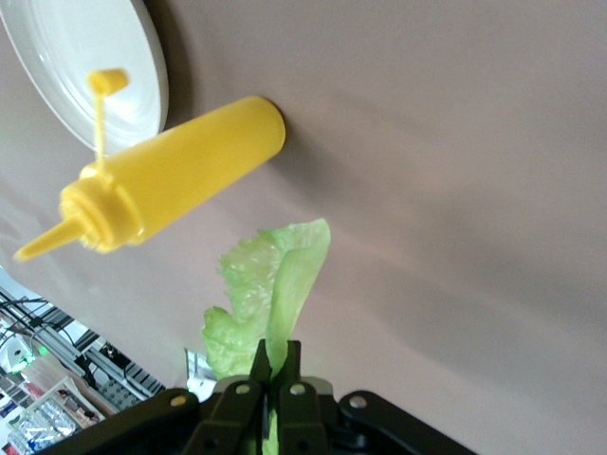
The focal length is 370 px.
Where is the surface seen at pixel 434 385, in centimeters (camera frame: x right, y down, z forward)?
(12.0, 14.6, 34.0)

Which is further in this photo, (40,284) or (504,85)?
(40,284)

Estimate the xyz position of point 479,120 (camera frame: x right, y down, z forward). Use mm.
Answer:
(97, -60, 203)

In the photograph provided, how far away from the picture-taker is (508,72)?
18.5cm

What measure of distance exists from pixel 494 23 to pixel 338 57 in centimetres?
8.7

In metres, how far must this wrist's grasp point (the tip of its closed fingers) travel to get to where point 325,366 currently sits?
0.276

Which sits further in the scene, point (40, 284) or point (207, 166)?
point (40, 284)

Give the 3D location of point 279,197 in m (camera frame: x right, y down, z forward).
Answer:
(-0.023, -0.027, 0.314)

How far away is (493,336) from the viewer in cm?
27.5

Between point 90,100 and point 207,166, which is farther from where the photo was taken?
point 90,100

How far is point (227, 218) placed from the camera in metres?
0.368

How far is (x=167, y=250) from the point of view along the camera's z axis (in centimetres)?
46.8

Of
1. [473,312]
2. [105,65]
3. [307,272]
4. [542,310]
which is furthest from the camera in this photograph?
[105,65]

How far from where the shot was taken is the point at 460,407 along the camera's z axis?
338 mm

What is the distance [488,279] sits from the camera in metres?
0.252

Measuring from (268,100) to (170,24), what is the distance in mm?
98

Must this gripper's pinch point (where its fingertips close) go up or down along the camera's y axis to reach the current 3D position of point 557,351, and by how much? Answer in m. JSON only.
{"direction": "down", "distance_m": 0.026}

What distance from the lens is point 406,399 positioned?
14.74 inches

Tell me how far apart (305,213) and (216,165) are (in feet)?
0.349

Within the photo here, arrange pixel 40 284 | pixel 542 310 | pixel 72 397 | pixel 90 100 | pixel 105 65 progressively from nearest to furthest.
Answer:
pixel 542 310, pixel 105 65, pixel 90 100, pixel 40 284, pixel 72 397

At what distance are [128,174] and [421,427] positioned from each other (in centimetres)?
16.4

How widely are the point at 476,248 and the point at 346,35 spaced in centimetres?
15.9

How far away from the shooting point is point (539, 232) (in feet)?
0.716

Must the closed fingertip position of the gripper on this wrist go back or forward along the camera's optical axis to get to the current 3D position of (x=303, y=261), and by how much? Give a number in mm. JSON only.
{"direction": "back", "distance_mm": 26}

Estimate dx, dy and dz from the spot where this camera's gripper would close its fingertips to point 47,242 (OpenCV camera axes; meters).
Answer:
(-0.109, -0.054, 0.005)

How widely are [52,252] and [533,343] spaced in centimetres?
79.4

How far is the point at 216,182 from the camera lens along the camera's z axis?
0.223 m
